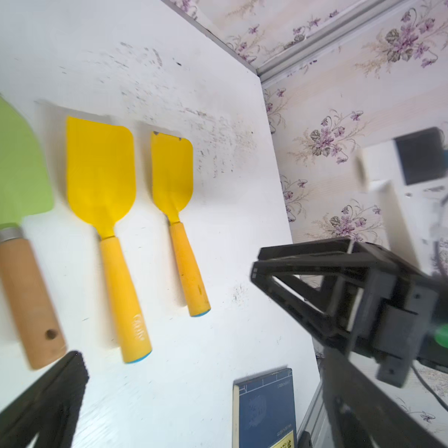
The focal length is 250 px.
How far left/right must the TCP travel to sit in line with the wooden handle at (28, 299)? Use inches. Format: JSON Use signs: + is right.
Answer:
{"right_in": -4.7}
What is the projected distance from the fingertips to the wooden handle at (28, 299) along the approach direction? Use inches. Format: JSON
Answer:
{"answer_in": 2.5}
